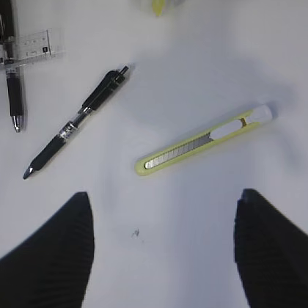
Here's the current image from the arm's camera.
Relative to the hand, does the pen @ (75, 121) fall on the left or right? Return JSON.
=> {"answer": "left"}
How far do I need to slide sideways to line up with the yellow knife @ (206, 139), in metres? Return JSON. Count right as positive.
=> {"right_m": 0.041}
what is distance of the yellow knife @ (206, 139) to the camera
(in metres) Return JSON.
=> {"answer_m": 0.305}
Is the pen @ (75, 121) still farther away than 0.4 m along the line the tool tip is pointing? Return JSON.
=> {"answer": false}
